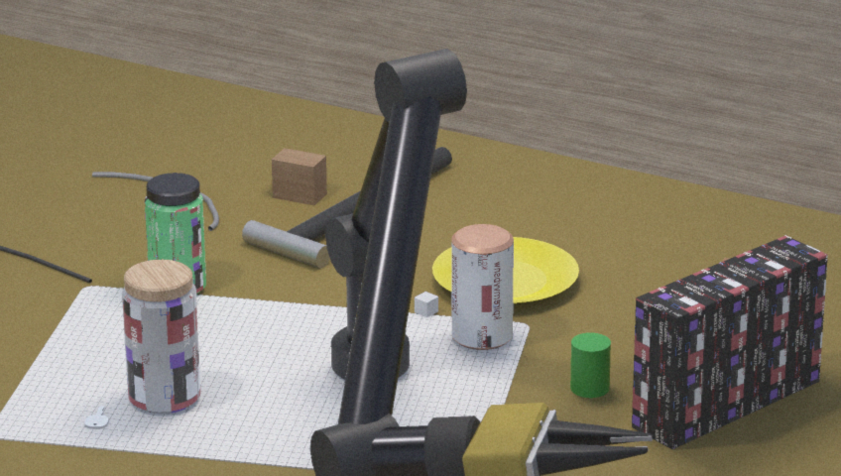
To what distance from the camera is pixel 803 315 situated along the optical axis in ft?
9.422

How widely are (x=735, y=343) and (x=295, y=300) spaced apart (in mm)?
541

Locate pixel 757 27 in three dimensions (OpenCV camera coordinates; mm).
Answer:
(743, -465, 6162)

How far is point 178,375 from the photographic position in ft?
9.355

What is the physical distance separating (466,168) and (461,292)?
470mm

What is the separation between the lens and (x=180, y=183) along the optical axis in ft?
10.058

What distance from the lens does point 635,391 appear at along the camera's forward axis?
2.824 m

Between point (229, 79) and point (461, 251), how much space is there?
9.905 ft

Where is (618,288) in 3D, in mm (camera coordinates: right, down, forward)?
(221, 56, 3125)

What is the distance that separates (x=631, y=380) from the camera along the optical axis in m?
2.935

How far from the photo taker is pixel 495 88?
5.860m

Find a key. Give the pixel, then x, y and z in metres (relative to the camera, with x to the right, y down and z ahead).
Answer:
(96, 420), at (-0.331, 0.187, 2.854)

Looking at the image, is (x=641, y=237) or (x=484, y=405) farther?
(x=641, y=237)

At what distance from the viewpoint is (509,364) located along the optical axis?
2.964 metres

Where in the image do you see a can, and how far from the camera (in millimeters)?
[482, 287], 2954 millimeters

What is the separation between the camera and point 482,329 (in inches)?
117.20

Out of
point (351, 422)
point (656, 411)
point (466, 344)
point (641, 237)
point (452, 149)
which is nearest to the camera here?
point (351, 422)

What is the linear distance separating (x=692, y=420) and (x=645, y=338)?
100 mm

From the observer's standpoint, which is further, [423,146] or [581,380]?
[581,380]
